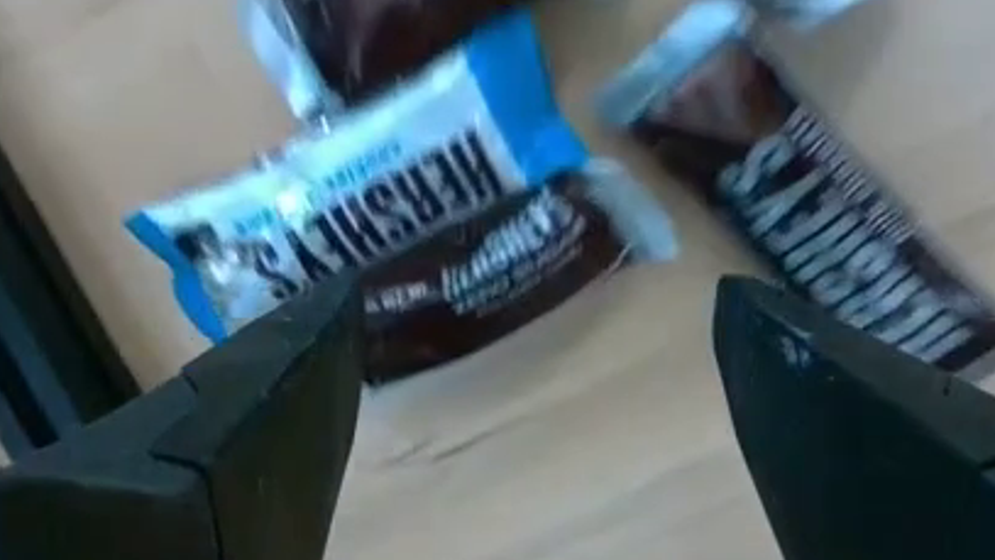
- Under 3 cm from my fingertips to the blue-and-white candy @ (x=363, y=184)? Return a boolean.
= False
